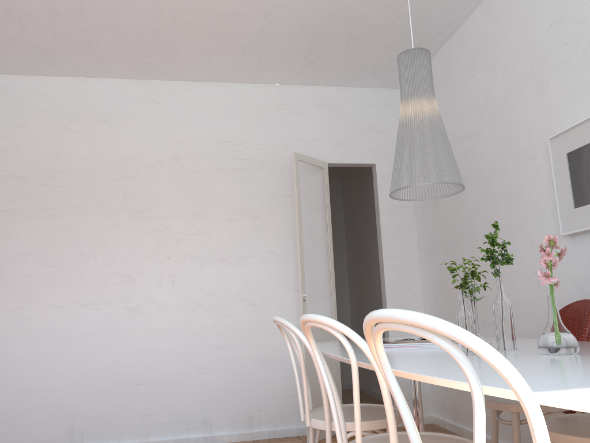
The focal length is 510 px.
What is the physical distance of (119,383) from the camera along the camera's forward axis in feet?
12.5

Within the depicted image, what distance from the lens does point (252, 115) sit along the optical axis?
14.3 ft

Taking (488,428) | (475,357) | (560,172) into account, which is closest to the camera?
(475,357)

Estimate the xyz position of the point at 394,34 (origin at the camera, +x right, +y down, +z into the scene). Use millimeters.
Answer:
(726, -1431, 3732)

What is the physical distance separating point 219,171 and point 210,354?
4.84 ft

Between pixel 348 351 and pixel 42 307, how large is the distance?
3178 mm

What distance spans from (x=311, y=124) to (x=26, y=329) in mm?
2769

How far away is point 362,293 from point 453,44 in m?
3.09

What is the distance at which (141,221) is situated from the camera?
4.04 m

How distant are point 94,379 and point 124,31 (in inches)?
98.6

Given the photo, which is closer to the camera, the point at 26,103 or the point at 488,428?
the point at 488,428

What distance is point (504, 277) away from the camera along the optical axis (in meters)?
3.19

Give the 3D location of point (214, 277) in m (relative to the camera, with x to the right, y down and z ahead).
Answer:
(-0.64, 0.38, 4.07)

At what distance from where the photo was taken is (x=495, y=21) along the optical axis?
324cm

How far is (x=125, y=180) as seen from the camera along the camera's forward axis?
4.07 m

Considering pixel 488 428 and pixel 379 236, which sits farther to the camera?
pixel 379 236

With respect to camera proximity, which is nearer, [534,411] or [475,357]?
[534,411]

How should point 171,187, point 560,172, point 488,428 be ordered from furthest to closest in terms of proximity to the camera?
point 171,187, point 488,428, point 560,172

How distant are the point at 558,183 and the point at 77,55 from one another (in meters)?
3.38

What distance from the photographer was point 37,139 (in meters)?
4.00

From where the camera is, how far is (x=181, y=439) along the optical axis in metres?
3.80

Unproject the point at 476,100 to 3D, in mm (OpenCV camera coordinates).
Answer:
(1234, -883, 3479)

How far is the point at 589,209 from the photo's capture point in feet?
7.96
